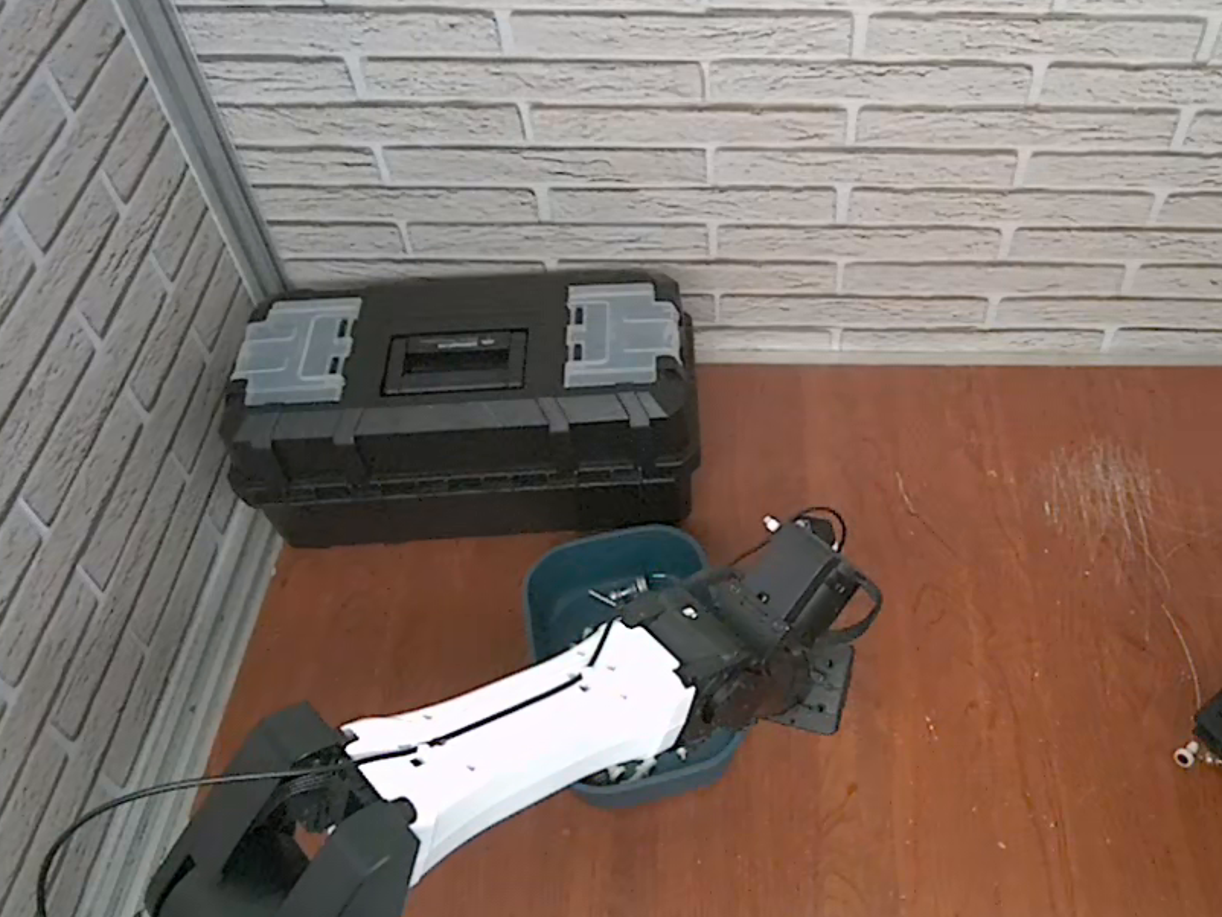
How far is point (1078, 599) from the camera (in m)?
1.039
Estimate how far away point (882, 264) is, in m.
1.172
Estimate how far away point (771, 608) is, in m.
0.663
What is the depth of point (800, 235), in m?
1.145
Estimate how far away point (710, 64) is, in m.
0.999
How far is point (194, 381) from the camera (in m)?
1.052
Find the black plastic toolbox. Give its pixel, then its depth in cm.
(444, 405), 94.8 cm
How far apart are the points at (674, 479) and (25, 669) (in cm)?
51.6
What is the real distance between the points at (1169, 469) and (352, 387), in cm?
79.8
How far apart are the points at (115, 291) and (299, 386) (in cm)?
16.0
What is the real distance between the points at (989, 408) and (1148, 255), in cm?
22.9
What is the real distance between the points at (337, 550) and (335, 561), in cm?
1.1
